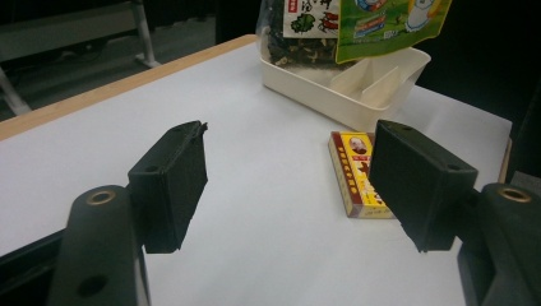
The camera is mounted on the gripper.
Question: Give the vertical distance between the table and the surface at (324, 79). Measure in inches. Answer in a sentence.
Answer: Its height is 1.1 inches.

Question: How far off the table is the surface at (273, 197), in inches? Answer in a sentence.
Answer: Its height is 0.0 inches.

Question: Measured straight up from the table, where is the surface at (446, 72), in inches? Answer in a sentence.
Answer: It's 0.7 inches up.

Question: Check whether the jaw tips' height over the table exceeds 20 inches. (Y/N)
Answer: N

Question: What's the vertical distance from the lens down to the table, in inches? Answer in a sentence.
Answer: The camera is at 9.7 inches.

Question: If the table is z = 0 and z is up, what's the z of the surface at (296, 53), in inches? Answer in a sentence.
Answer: It's 2.5 inches up.

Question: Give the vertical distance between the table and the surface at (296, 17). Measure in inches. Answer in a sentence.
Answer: It's 4.6 inches up.

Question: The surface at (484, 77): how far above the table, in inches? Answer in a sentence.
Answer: Its height is 1.2 inches.

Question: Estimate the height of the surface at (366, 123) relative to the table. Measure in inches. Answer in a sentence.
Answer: Its height is 1.0 inches.

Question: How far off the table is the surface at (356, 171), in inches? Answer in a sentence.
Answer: It's 0.9 inches up.

